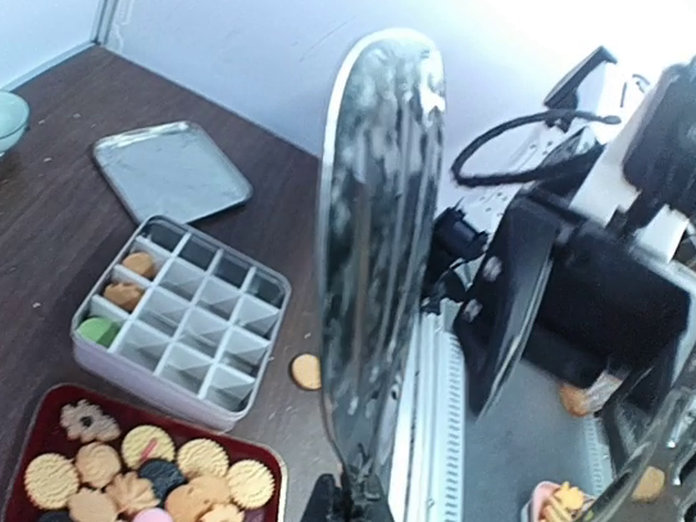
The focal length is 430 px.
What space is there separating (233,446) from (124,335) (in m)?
0.147

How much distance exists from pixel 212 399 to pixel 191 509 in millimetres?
106

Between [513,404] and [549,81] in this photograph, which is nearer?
[513,404]

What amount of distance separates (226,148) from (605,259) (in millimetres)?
636

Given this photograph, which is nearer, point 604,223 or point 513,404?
point 604,223

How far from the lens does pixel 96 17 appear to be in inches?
26.42

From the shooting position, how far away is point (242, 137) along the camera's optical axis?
2.350 ft

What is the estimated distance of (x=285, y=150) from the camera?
754 millimetres

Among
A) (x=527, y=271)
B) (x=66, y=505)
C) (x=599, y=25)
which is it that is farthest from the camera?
(x=599, y=25)

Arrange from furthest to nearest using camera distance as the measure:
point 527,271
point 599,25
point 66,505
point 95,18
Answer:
point 95,18 > point 599,25 > point 66,505 > point 527,271

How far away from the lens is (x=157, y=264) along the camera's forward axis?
1.401 feet

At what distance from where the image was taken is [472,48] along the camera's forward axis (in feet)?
2.209

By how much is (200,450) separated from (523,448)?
0.481 meters

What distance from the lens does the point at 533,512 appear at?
47.6 cm

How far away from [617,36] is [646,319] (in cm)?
71.2

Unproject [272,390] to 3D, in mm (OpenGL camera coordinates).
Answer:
(-83, -142, -453)

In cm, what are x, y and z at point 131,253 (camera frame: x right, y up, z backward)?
(-23.0, 0.9, -42.0)

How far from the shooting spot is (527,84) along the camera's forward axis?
0.693m

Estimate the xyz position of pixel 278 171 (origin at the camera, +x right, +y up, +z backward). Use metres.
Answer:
(-0.116, 0.151, -0.707)

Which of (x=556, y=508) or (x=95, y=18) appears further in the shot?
(x=95, y=18)

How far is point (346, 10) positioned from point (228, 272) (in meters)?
0.505

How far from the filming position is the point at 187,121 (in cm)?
67.0

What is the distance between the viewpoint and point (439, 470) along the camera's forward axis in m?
0.490
